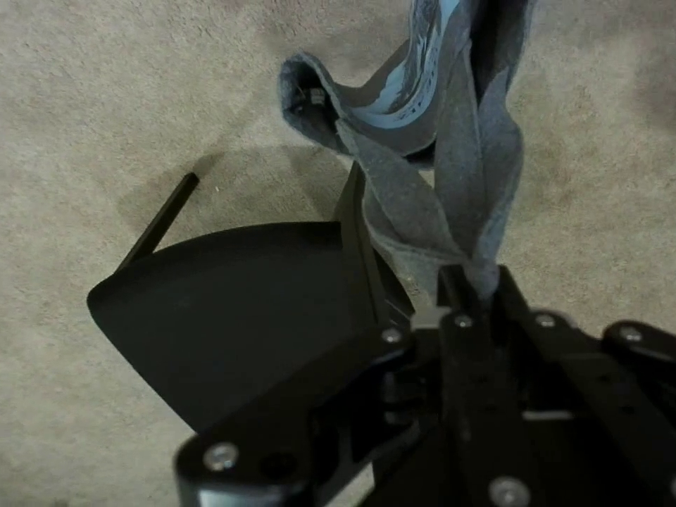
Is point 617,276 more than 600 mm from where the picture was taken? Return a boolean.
True

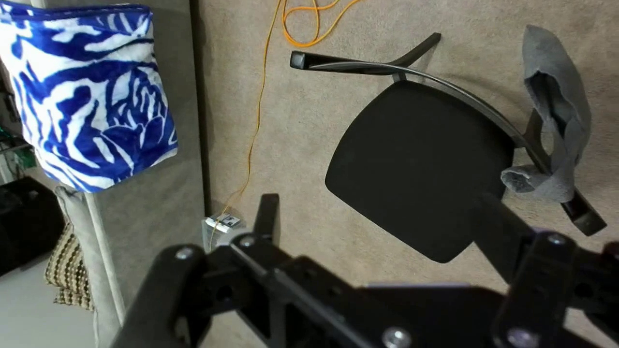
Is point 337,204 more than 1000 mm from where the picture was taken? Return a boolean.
True

